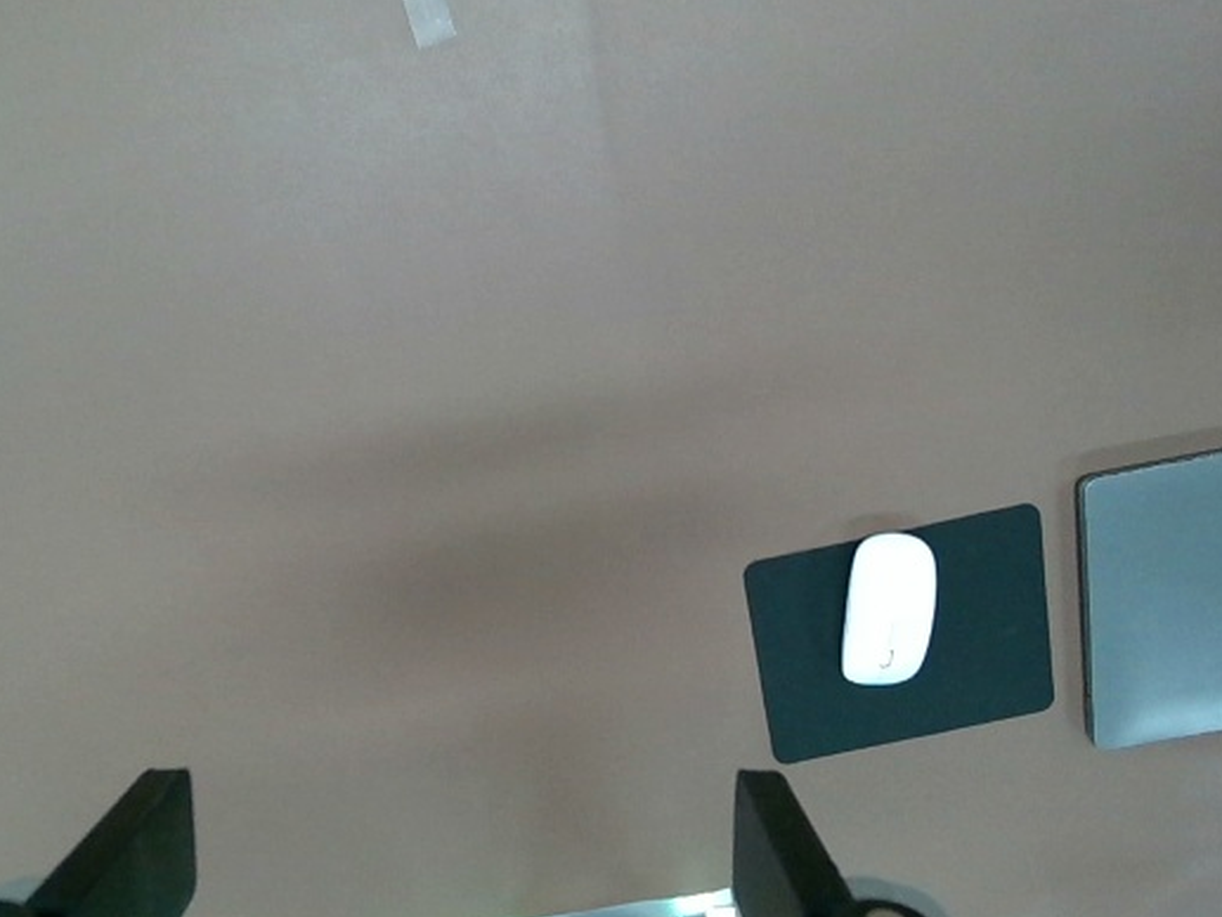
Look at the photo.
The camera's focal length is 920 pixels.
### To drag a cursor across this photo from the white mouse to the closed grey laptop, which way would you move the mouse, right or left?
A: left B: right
B

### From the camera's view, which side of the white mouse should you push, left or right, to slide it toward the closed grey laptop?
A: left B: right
A

